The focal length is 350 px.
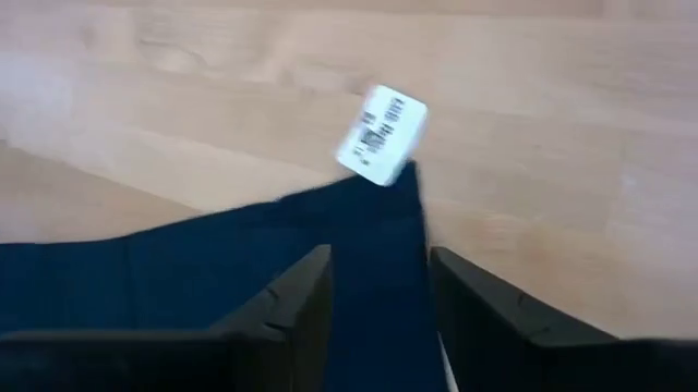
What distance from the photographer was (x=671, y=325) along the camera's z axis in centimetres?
14.4

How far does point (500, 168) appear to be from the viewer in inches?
6.67

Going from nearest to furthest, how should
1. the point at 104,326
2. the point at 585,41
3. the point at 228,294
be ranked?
the point at 585,41 → the point at 228,294 → the point at 104,326

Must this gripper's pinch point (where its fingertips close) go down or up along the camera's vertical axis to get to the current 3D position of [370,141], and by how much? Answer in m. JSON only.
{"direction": "up", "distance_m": 0.050}

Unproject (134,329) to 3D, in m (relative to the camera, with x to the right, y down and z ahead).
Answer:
(-0.168, 0.101, 0.270)

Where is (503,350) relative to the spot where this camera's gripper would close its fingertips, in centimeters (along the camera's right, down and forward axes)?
(1.8, 1.0, -4.4)

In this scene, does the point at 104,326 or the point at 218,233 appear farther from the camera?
the point at 104,326

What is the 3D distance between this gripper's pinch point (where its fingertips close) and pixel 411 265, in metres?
0.082

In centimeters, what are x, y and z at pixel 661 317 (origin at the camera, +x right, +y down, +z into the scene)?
(12.9, 4.9, 14.5)

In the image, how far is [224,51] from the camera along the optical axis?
236mm

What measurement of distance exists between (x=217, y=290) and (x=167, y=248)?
5.4cm

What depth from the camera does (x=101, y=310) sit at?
0.285 metres

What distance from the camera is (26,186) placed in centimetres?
32.9

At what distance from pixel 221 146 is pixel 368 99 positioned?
0.350 ft

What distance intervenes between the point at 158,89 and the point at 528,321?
0.284 meters

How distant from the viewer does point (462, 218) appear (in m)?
0.176

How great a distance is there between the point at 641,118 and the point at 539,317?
0.439 feet

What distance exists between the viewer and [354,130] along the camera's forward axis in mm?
199

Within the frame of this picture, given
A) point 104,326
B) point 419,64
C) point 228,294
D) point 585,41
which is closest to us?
point 585,41

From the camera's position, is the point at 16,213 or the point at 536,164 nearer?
the point at 536,164

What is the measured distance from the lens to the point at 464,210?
0.176 meters

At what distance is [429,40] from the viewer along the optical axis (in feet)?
0.598

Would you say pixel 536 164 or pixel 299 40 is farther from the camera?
pixel 299 40

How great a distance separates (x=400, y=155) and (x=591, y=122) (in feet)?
0.287

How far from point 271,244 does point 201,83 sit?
0.406ft

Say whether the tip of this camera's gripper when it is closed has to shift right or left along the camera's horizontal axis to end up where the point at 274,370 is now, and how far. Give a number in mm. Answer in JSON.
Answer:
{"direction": "left", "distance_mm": 21}

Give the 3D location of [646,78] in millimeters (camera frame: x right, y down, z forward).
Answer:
(124, -50, 147)
